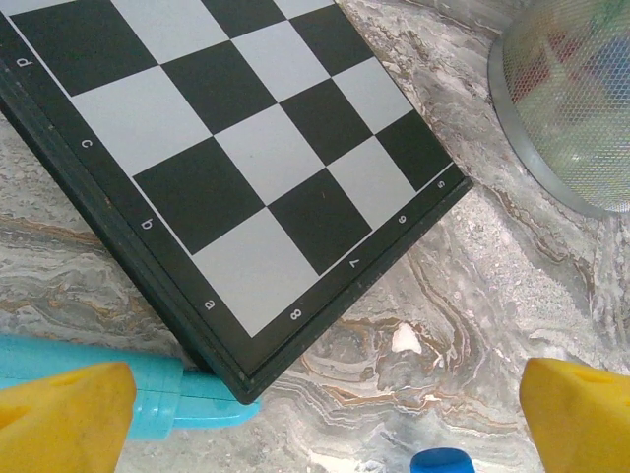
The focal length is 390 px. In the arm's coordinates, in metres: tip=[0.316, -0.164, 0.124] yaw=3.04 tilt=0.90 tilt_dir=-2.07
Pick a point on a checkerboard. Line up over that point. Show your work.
Checkerboard: pixel (246, 148)
Going straight down, the gripper lands at: (251, 381)
Error right in the image: about -0.009 m
Error up in the image: about 0.101 m
Image right, in the arm's axes = (cos(yaw), sin(yaw)) = (cos(3.04), sin(3.04)) = (-0.995, 0.101)
Image up, in the arm's axes = (-sin(yaw), cos(yaw)) = (-0.101, -0.995)
Move = error right * image right + error up * image up = -0.009 * (-0.995, 0.101) + 0.101 * (-0.101, -0.995) = (-0.001, -0.101) m
Target = tip + move = (0.316, -0.164) + (-0.001, -0.101) = (0.315, -0.265) m
Distance to move = sqrt((-0.001)^2 + (-0.101)^2) = 0.101 m
Lined up to begin with (within 0.02 m)? 0.101 >= 0.02, so no
